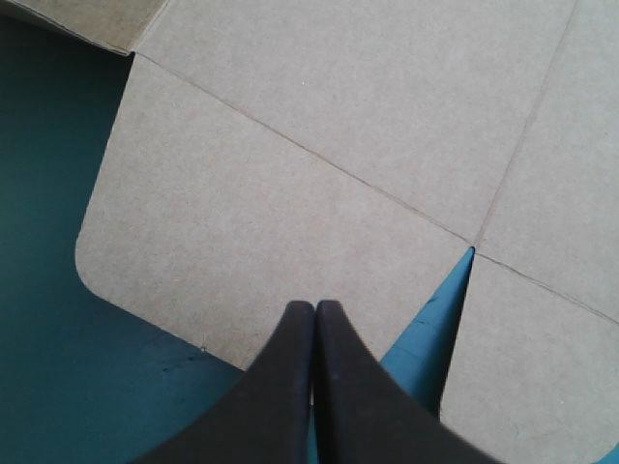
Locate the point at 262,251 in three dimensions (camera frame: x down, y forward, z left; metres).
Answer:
(0.020, 0.225, 0.022)

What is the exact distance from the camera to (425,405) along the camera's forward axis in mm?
218

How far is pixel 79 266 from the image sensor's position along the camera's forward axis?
0.215 m

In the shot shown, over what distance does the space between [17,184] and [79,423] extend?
0.113 m

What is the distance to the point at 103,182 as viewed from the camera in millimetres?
225

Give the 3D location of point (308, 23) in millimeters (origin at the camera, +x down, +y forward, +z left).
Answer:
(-99, 255, 0)

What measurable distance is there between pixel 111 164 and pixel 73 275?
5.4 cm

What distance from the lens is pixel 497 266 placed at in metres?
0.235

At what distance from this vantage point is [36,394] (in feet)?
0.680

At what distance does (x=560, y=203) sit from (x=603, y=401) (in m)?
0.095

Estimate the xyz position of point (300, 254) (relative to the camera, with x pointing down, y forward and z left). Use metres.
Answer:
(0.021, 0.226, 0.004)

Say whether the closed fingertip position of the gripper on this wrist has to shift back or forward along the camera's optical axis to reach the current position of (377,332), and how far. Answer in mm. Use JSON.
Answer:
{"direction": "forward", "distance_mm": 98}

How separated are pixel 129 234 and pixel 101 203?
20 millimetres

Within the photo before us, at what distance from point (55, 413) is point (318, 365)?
0.536ft

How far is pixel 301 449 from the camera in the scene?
0.203 feet

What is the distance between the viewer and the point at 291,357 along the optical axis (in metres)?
0.090

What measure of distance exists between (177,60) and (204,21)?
0.086 ft

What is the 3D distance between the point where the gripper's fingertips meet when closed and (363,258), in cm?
10.9

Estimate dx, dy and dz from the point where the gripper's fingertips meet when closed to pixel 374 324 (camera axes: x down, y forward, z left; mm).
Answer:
(21, 99, -29)

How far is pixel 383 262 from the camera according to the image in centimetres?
22.9

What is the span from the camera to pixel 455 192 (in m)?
0.241

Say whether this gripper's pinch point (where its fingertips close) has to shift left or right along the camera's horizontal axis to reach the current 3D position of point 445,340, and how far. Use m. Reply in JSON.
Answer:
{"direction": "right", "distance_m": 0.063}
